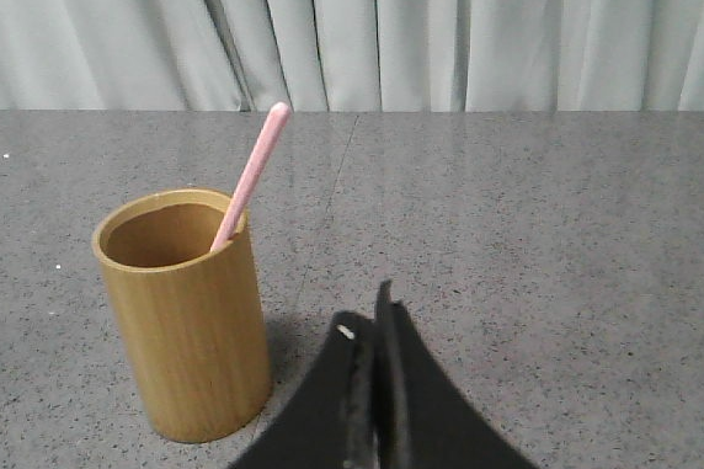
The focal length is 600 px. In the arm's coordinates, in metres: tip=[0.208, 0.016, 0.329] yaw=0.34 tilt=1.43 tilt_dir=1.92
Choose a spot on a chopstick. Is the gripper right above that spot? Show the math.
Chopstick: at (251, 170)
Spot straight below the gripper: below the image
Gap right in the image ~ -0.060 m
Gap up in the image ~ 0.172 m
Image right, in the arm's axes = (cos(yaw), sin(yaw)) = (cos(0.34), sin(0.34)) = (0.943, 0.333)
Image up, in the arm's axes = (-sin(yaw), cos(yaw)) = (-0.333, 0.943)
Move = gap right * image right + gap up * image up = -0.060 * (0.943, 0.333) + 0.172 * (-0.333, 0.943) = (-0.114, 0.142) m
Goal = tip + move = (0.208, 0.016) + (-0.114, 0.142) = (0.094, 0.158) m
Distance to move = sqrt((-0.114)**2 + 0.142**2) = 0.182 m
Lined up (within 0.02 m)? 0.182 >= 0.02, so no
